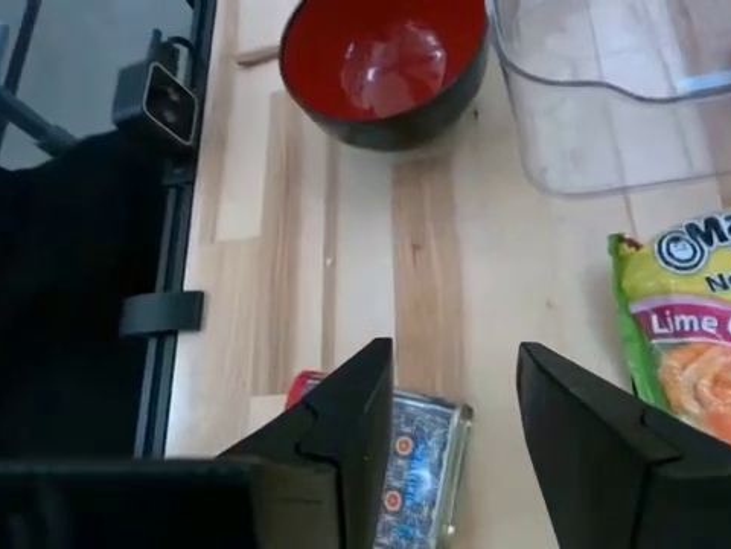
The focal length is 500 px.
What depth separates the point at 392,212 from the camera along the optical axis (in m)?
0.301

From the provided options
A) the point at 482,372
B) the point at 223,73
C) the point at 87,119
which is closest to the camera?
the point at 482,372

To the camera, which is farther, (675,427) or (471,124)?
(471,124)

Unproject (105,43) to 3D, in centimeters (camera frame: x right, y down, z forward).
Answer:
(-96.1, -86.1, 193.2)

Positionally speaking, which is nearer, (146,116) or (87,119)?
(146,116)

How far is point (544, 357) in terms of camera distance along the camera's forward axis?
0.092 m

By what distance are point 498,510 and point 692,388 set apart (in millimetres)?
104

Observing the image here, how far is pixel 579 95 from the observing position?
175 millimetres

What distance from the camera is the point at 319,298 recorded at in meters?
0.298

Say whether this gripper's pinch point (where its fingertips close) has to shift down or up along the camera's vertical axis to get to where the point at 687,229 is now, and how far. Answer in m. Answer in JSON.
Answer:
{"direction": "up", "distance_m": 0.039}

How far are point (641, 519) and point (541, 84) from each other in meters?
0.157

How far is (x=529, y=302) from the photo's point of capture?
0.257 meters

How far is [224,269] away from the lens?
32.7cm

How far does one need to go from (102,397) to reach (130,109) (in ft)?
0.665

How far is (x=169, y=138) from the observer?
34.1 cm

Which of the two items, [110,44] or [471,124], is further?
[110,44]

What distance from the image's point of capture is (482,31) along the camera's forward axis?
236 millimetres

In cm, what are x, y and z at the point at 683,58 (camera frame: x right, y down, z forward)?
(18.5, -12.6, 27.1)

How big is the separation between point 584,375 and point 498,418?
0.564 feet

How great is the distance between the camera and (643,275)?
0.700ft

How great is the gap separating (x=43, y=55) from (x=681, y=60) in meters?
2.366

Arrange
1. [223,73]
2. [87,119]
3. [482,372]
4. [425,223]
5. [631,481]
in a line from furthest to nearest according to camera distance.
[87,119] > [223,73] > [425,223] > [482,372] > [631,481]

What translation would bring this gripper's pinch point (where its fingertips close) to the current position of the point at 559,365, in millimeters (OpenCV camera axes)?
(15, -2, -19)

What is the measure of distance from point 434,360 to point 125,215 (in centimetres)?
29.3

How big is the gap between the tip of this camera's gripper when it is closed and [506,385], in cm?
15.4

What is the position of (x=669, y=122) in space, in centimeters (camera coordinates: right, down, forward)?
(12.9, -6.4, 19.8)

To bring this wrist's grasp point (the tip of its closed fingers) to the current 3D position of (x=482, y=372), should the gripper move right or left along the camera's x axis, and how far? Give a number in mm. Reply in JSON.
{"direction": "right", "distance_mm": 40}
